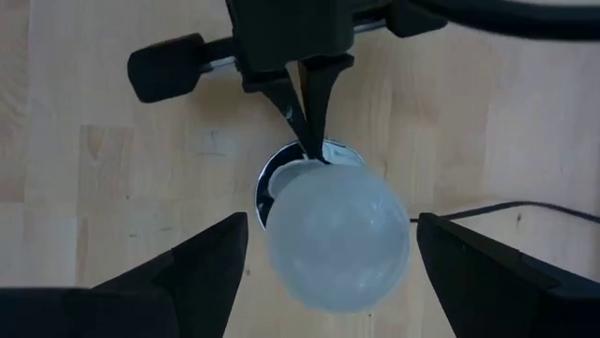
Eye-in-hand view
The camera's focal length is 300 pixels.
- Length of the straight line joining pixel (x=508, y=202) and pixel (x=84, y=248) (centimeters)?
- 38 cm
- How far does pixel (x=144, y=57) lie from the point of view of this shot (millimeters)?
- 173 mm
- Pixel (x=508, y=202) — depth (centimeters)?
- 28 cm
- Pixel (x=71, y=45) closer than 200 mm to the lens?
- nope
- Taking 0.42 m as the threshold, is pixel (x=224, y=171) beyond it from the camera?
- nope
